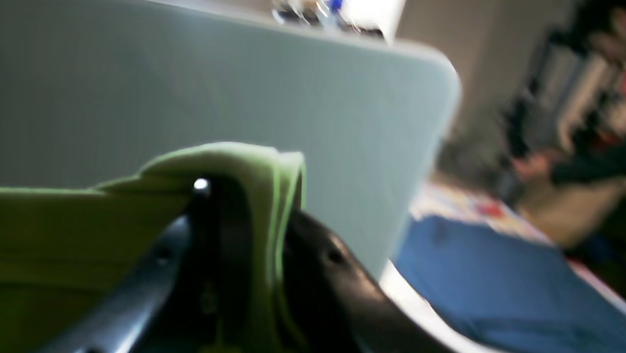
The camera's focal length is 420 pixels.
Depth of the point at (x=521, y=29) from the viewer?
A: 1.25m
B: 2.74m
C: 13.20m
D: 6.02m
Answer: B
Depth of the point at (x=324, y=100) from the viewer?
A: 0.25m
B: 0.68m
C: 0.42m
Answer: B
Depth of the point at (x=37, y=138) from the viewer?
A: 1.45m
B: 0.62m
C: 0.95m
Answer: B
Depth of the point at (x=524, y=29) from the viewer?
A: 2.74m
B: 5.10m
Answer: A
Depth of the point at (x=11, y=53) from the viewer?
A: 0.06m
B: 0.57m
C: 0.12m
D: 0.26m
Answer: B
